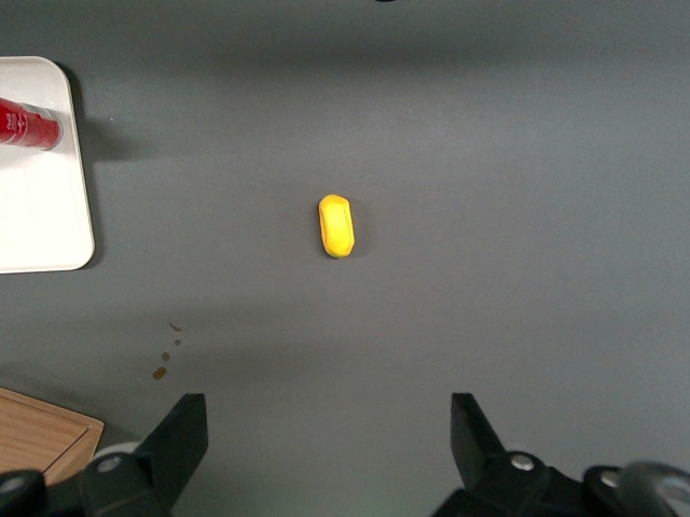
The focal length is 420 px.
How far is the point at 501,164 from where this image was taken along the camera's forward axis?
1.883 ft

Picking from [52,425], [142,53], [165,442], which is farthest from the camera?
[52,425]

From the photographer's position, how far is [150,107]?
53.0cm

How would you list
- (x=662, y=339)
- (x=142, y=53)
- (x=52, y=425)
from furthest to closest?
(x=662, y=339) → (x=52, y=425) → (x=142, y=53)

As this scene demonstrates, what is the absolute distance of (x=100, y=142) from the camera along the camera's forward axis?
53.4 centimetres

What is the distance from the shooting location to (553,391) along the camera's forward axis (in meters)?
0.64

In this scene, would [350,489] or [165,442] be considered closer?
[165,442]

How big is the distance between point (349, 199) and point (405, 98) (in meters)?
0.15

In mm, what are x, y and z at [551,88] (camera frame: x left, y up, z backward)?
(-274, 232, -561)

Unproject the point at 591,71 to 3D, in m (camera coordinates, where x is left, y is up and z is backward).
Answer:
(-0.329, 0.256, -0.561)

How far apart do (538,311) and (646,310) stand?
0.17m

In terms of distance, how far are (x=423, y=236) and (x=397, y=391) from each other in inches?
9.31

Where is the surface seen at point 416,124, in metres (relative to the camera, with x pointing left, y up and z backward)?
(-0.089, 0.181, -0.556)

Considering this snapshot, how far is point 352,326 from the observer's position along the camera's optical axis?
60.0cm

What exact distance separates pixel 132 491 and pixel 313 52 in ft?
1.80

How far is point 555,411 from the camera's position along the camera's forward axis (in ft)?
2.13

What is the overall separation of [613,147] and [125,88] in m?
0.66

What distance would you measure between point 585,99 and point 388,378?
0.48 metres

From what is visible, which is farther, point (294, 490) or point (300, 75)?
point (294, 490)

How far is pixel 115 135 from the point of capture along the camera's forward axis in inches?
20.99

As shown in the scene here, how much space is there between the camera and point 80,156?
533mm

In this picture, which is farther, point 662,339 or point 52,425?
point 662,339

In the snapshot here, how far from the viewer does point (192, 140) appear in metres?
0.54
